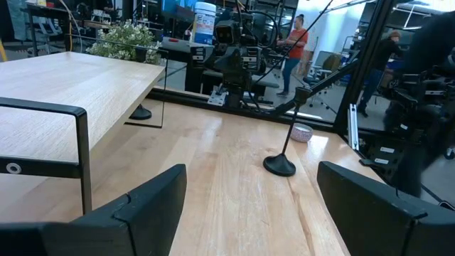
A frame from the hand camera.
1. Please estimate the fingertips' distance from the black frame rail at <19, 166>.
Roughly 137 millimetres
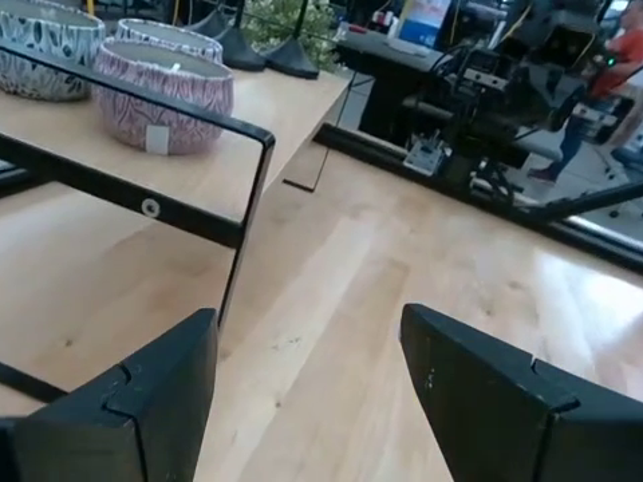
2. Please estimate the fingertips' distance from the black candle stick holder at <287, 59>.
Roughly 375 millimetres
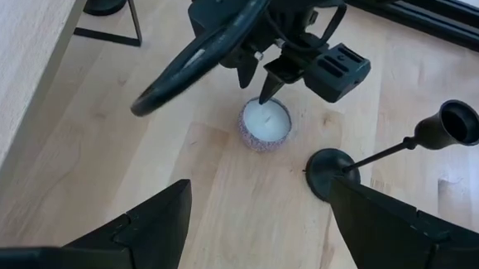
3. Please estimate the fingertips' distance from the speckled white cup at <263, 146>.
Roughly 199 millimetres
